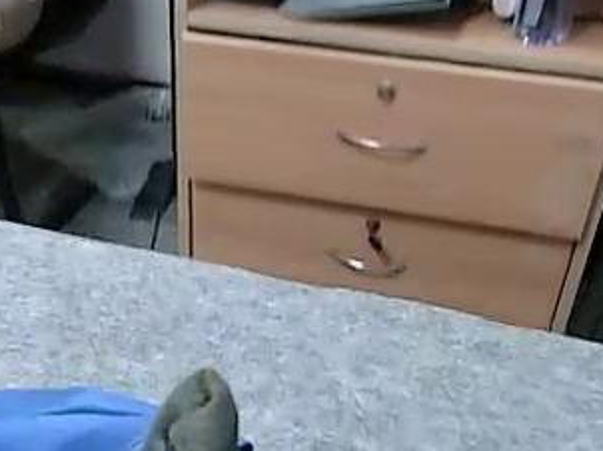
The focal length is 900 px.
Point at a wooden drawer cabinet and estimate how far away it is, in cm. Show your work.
Position in the image: (410, 128)
Edge pixels: (184, 104), (599, 163)
Apparent size = √((599 - 184)² + (163 - 104)²) = 419 px
Real size ≈ 48.2 cm
Distance = focal length × real size / apparent size = 900 × 48.2 / 419 = 103.5 cm
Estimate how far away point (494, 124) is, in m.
1.008
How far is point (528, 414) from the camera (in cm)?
36.6
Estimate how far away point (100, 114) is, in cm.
190.2
